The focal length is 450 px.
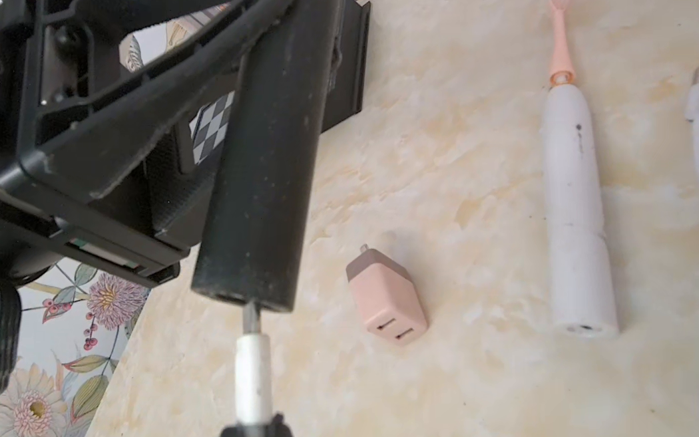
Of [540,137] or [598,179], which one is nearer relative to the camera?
[598,179]

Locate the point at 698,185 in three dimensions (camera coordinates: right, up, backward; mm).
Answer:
(154, 15, -244)

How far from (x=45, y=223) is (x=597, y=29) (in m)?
0.330

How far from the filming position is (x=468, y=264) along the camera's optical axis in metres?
0.300

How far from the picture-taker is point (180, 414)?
44.0cm

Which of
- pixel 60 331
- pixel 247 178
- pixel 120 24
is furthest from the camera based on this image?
pixel 60 331

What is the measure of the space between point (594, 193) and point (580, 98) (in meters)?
0.061

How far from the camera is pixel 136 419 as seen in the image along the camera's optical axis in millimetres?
494

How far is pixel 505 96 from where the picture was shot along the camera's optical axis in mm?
339

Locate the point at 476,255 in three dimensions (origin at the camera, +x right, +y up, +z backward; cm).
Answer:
(7.4, -2.1, -30.0)

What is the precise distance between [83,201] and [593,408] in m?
0.229

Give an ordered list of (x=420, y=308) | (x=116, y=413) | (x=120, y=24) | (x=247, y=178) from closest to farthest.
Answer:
(x=247, y=178), (x=120, y=24), (x=420, y=308), (x=116, y=413)

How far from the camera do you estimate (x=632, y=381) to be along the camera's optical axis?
22.6 cm

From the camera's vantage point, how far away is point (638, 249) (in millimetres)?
248

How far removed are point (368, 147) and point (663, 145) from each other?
21.1 cm

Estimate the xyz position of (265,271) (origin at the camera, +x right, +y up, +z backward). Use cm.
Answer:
(-1.8, -1.0, -9.0)

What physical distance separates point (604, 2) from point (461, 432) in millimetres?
261

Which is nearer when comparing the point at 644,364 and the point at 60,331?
the point at 644,364

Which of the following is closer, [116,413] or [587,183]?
[587,183]

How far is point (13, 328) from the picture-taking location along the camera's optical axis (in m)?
0.125

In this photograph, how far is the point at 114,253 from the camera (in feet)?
0.409

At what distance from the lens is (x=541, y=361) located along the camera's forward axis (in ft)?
0.826

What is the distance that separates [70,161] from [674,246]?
0.254 metres
